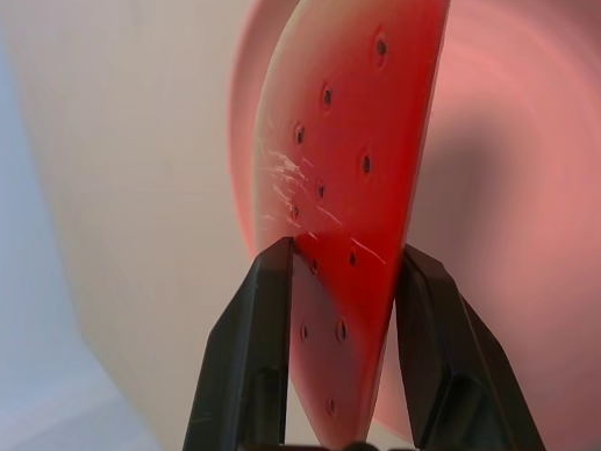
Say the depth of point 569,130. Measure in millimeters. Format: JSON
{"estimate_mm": 133}
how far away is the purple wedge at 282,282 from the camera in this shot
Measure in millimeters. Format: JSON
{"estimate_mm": null}
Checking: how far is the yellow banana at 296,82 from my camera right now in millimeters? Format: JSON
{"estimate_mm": null}
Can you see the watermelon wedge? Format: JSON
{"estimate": true}
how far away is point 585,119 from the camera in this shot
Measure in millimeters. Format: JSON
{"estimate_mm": 129}
